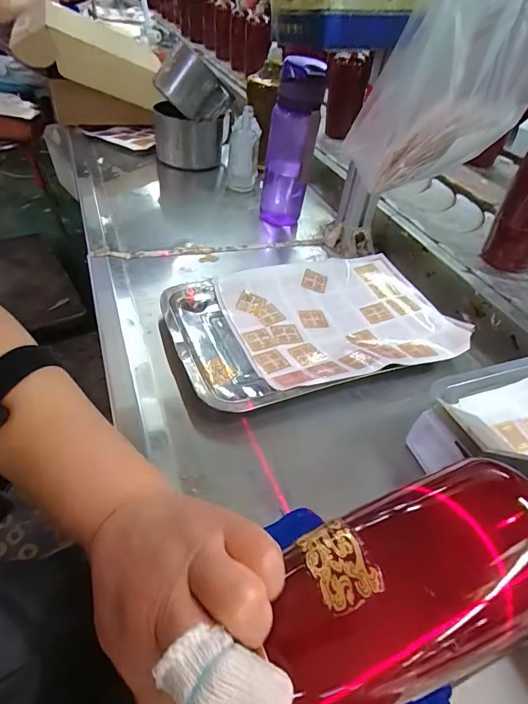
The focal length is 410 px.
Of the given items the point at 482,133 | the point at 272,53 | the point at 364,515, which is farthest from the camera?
the point at 272,53

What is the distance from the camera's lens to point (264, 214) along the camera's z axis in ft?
2.302

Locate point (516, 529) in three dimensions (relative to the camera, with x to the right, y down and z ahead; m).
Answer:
(0.129, 0.091, 0.211)

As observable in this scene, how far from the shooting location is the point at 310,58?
21.00 inches

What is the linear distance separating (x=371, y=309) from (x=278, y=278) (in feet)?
0.424

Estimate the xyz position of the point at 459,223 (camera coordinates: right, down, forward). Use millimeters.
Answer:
(337, -220, 708)

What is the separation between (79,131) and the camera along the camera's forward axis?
0.892 metres

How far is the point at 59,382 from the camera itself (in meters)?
0.267

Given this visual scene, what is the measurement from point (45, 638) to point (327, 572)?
0.258 meters

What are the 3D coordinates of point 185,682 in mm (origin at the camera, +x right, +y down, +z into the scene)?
(-27, 112, 140)

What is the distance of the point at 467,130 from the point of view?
1.351 feet

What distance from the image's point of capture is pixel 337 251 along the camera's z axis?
2.210 ft

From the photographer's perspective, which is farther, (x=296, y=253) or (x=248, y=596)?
(x=296, y=253)

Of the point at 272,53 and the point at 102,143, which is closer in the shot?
the point at 272,53

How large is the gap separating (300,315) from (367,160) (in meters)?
0.198

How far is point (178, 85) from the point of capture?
74.1 cm

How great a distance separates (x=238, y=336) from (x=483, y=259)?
42.2cm

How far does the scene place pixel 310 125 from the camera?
59.8 cm

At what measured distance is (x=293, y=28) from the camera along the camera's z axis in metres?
0.441

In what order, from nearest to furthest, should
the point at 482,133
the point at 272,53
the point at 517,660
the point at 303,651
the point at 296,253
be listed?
the point at 303,651, the point at 517,660, the point at 482,133, the point at 296,253, the point at 272,53

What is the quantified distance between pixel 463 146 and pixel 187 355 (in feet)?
1.202

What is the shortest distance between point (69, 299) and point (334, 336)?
1.146 meters

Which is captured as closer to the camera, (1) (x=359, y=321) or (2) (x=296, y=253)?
(1) (x=359, y=321)
